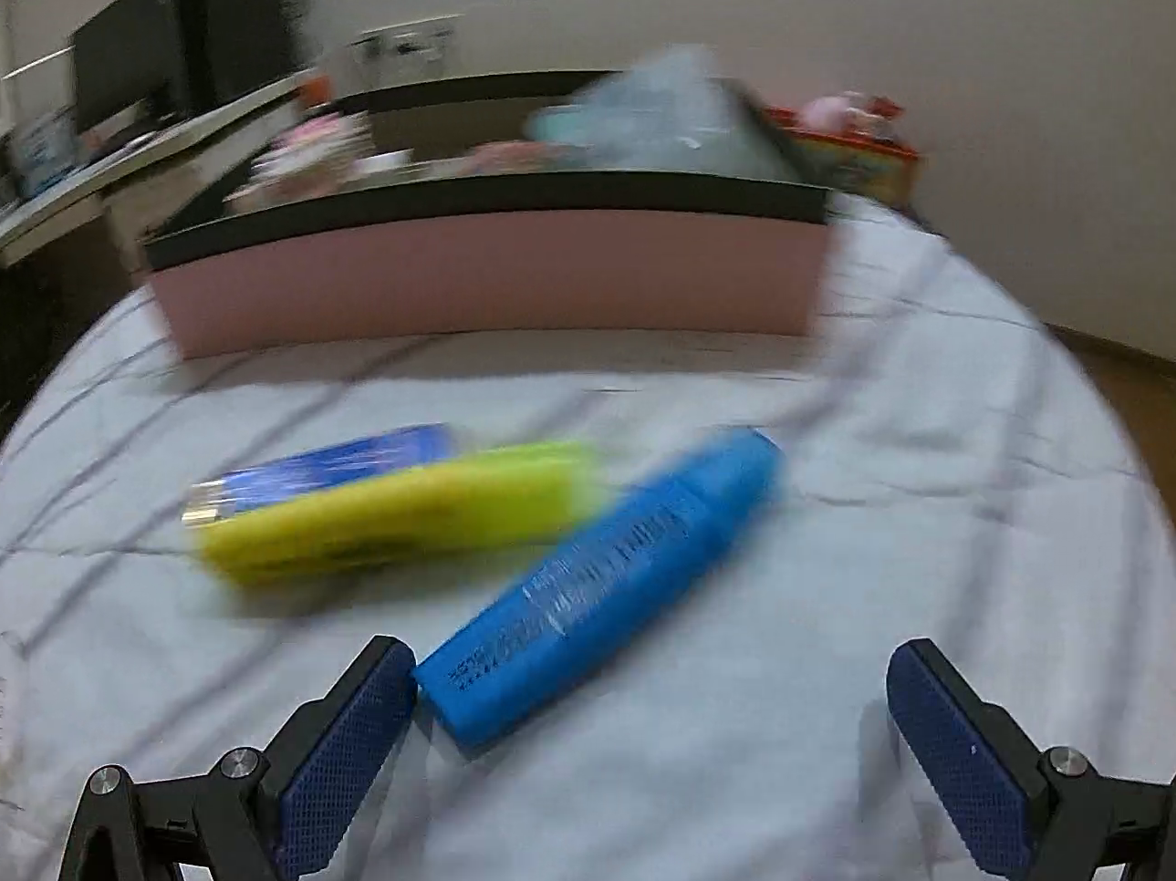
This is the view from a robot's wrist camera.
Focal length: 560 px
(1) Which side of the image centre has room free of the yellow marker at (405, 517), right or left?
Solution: Right.
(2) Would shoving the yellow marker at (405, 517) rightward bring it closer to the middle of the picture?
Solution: Yes.
